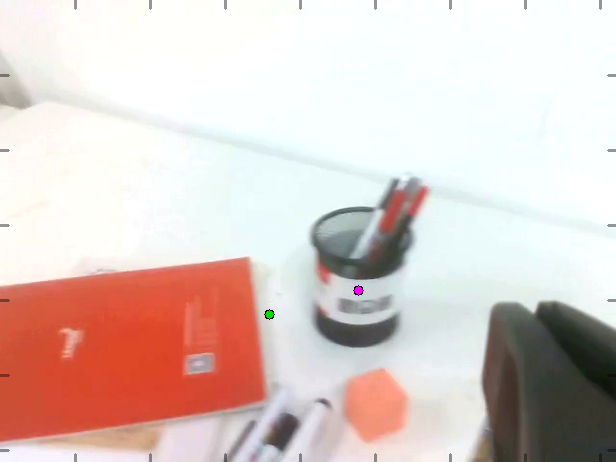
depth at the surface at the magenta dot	0.507 m
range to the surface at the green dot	0.588 m
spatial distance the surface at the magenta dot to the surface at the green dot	0.120 m
